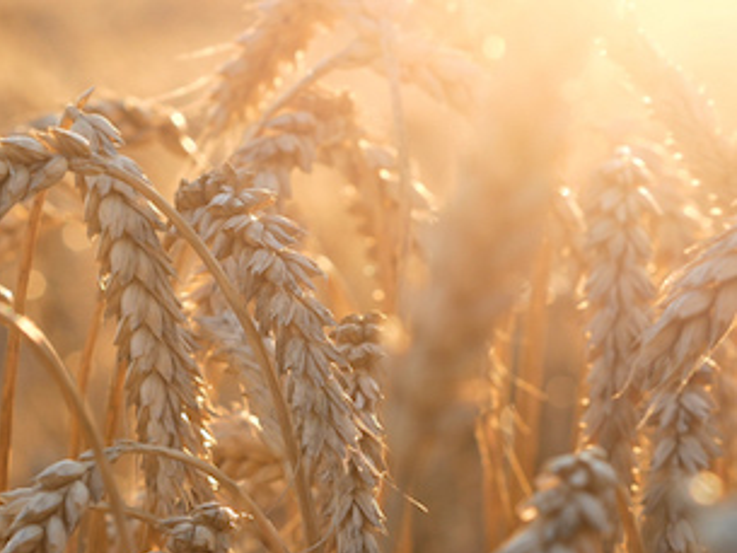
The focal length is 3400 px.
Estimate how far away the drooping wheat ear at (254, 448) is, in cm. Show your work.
Edge pixels: (250, 413), (250, 485)
Physical size ≈ 2.3 cm
Size in the image = 485 − 413 = 72 px
Distance from the camera = focal length × physical size ÷ size in the image = 3400 × 2.3 ÷ 72 = 108.6 cm
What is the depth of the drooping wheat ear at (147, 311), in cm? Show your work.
Edge pixels: (98, 113), (186, 511)
Physical size ≈ 10.2 cm
Size in the image = √((186 − 98)² + (511 − 113)²) = 408 px
Distance from the camera = focal length × physical size ÷ size in the image = 3400 × 10.2 ÷ 408 = 85.0 cm
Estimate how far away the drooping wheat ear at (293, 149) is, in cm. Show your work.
Edge pixels: (255, 180), (348, 95)
Physical size ≈ 4.1 cm
Size in the image = √((348 − 255)² + (180 − 95)²) = 126 px
Distance from the camera = focal length × physical size ÷ size in the image = 3400 × 4.1 ÷ 126 = 110.6 cm
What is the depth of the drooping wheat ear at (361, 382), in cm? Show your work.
Edge pixels: (364, 314), (377, 470)
Physical size ≈ 4.0 cm
Size in the image = √((377 − 364)² + (470 − 314)²) = 157 px
Distance from the camera = focal length × physical size ÷ size in the image = 3400 × 4.0 ÷ 157 = 86.6 cm
